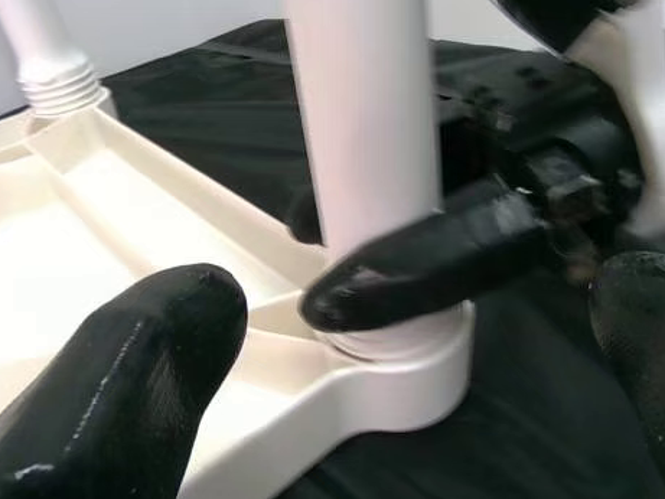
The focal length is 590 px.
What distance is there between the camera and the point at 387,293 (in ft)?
0.474

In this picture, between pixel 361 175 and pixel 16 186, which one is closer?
pixel 361 175

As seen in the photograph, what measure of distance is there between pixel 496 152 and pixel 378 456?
0.105 metres

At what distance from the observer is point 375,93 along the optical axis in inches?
5.39

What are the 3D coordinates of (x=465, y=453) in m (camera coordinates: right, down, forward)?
(0.043, 0.066, 0.190)

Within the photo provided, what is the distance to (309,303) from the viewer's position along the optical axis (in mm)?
157

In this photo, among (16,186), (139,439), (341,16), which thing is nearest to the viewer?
(139,439)

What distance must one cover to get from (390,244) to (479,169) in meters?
0.047

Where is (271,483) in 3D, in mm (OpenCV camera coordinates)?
(-18, 70, 178)

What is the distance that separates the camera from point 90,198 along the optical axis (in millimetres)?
315

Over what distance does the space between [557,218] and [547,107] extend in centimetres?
3.0

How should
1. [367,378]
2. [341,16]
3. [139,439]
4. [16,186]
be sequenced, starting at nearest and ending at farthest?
[139,439] → [341,16] → [367,378] → [16,186]

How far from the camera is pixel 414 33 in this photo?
13.5 centimetres

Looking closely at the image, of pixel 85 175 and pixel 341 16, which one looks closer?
pixel 341 16

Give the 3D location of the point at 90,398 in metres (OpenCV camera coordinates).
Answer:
(-0.025, 0.015, 0.063)

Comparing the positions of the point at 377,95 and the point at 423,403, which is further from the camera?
the point at 423,403

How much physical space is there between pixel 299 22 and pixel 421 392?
0.113 meters

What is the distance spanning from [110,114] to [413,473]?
1.007ft

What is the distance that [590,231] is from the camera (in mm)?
151

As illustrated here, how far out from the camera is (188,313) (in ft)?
0.266

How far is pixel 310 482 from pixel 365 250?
85 mm

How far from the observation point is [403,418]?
188mm

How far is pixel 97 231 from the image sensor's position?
29.2cm
